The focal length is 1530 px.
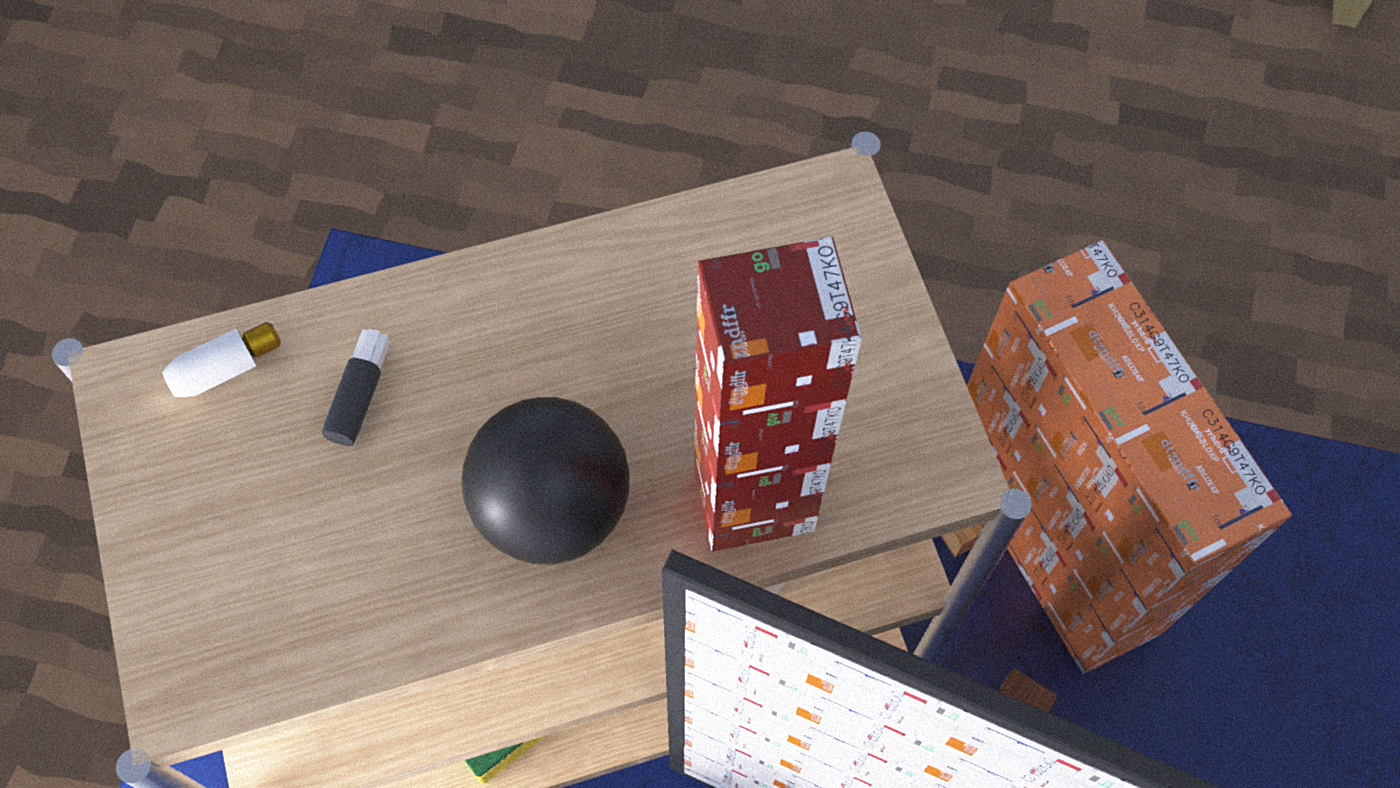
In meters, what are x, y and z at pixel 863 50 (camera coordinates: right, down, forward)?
(0.234, -0.492, 2.197)

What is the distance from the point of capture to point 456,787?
89.0cm

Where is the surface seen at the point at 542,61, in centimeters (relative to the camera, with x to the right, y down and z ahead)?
(-22.4, -47.3, 218.3)

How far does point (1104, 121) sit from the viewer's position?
2.152 m

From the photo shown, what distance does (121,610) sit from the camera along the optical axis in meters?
0.622

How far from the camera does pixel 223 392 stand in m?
0.662

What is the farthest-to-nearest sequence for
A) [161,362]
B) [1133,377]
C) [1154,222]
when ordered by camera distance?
1. [1154,222]
2. [1133,377]
3. [161,362]

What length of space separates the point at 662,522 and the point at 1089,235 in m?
1.560

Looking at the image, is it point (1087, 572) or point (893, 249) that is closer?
point (893, 249)

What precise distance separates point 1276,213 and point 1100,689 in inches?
53.27

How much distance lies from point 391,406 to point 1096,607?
1.411ft

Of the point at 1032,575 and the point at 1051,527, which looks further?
the point at 1032,575

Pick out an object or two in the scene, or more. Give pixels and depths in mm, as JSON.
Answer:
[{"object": "box", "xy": [1112, 458], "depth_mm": 767}]

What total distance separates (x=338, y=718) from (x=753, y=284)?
39.1 centimetres

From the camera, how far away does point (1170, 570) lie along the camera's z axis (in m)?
0.759

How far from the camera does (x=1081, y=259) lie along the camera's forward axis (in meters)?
0.798

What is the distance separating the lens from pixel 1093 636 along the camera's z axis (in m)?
0.892

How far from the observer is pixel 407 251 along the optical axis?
104.9 centimetres
